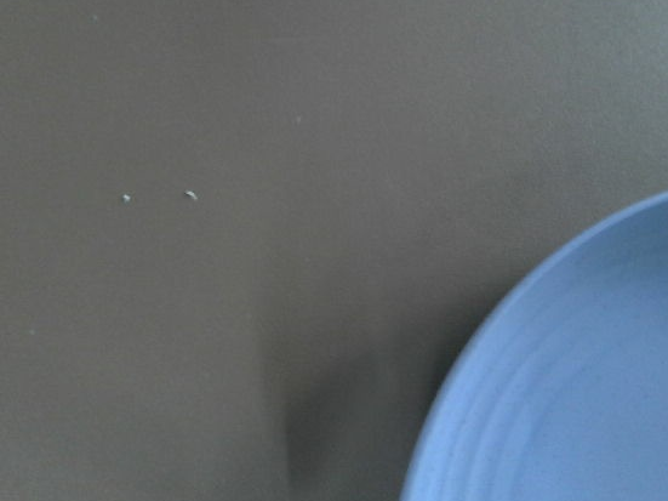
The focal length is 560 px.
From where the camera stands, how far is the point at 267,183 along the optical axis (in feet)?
0.54

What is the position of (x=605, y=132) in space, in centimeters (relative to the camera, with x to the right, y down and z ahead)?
(8.9, -3.9, 18.2)

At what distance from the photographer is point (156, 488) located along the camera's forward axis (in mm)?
163

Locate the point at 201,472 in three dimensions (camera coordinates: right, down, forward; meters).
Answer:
(-0.038, 0.064, 0.165)

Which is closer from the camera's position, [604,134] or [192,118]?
[192,118]

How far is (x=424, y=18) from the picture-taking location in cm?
17.1

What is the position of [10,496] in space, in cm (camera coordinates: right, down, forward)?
(-8.9, 6.7, 15.7)

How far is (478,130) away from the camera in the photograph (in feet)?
0.57

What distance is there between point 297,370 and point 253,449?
0.085 ft

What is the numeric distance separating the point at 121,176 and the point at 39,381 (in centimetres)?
6.1

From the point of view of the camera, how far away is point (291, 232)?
0.17 m

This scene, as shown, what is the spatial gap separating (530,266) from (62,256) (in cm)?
13.9

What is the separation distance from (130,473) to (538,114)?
0.536 feet

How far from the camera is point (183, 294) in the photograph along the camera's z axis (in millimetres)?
163

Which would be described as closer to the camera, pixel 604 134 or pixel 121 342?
pixel 121 342

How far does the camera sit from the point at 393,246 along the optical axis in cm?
17.2

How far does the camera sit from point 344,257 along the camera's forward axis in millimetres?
169

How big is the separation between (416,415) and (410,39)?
0.12 meters

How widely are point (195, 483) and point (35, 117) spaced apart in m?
0.11

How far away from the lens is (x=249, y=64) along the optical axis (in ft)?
0.54
